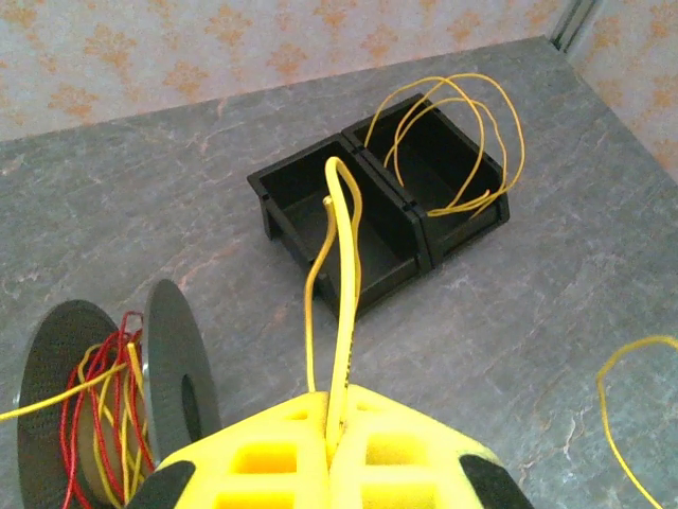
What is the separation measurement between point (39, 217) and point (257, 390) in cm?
33.7

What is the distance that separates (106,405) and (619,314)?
508 mm

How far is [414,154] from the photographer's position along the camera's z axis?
0.551 meters

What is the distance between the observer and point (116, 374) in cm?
26.1

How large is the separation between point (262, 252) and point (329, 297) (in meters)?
0.121

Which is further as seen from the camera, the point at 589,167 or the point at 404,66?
the point at 404,66

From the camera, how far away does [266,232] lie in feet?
1.595

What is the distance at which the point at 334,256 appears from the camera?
47.6cm

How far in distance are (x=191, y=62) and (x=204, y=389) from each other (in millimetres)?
419

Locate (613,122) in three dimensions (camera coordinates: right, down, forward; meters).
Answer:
(0.414, -0.197, 0.611)

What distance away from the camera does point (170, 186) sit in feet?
1.707

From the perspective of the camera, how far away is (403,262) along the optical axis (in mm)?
435

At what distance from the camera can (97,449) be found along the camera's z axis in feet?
0.807

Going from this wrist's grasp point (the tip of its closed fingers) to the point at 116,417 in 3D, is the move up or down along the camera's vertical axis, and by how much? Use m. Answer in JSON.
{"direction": "down", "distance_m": 0.064}

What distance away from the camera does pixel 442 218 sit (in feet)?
1.638

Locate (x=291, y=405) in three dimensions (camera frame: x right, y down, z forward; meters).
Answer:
(-0.008, 0.029, 0.082)

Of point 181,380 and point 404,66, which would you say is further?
point 404,66

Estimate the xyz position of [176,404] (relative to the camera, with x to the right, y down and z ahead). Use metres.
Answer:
(-0.098, 0.093, 0.259)

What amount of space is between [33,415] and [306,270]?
26.8 centimetres

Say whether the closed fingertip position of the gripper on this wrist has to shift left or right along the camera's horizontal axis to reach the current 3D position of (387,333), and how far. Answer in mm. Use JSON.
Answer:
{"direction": "right", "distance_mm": 55}

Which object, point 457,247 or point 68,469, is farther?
point 457,247

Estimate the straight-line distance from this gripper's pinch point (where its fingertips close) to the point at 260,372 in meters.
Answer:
0.343

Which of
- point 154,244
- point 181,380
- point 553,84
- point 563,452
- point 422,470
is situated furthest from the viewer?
point 553,84

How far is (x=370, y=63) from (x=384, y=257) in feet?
1.115

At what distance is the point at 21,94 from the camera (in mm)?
503

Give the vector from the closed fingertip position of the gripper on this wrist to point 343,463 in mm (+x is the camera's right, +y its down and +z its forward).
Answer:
(0, -3, -31)

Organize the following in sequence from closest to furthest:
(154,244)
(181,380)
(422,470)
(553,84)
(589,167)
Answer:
(422,470) → (181,380) → (154,244) → (589,167) → (553,84)
